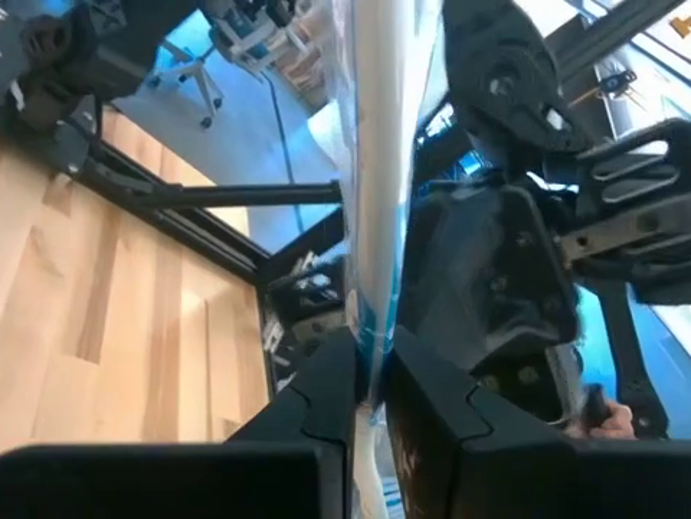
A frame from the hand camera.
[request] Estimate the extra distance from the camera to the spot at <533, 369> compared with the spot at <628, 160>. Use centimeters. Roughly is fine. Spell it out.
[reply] Four centimetres.
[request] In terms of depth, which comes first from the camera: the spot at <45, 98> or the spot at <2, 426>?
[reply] The spot at <2, 426>.
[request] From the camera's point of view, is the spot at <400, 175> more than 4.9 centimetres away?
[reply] Yes.
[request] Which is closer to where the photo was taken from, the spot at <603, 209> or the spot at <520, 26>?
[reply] The spot at <603, 209>.
